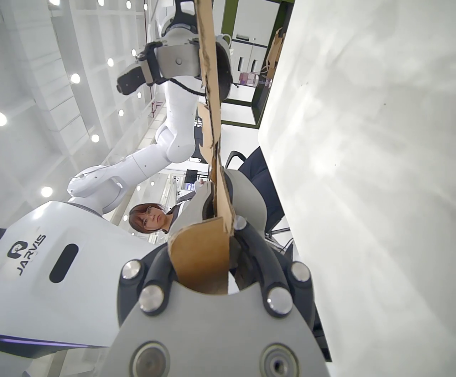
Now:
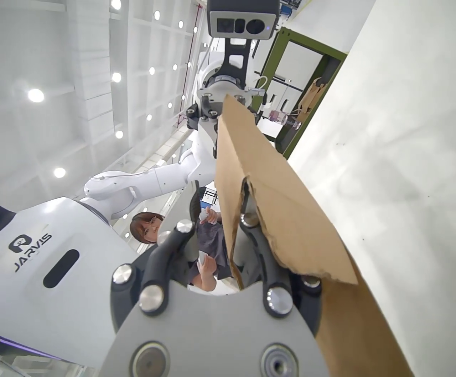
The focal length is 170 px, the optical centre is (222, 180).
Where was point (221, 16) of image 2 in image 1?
out of view
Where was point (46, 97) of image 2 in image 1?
[9, 119]
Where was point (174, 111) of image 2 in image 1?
[145, 100]
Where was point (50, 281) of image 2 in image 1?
[55, 277]
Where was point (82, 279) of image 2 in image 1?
[87, 268]
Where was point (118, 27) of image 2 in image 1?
[63, 24]
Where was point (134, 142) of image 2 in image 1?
[113, 143]
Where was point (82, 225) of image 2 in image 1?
[73, 220]
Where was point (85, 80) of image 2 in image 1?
[43, 89]
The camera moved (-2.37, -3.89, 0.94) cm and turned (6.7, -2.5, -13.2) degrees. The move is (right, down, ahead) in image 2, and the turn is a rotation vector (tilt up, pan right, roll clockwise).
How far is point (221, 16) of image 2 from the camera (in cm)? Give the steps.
Same point in image 1: out of view, so can't triangulate
Depth by eye ≈ 14.5 cm
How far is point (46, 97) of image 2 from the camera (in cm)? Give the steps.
Same point in image 1: (9, 119)
Lens distortion: too large to triangulate
Depth by eye ≈ 307.9 cm
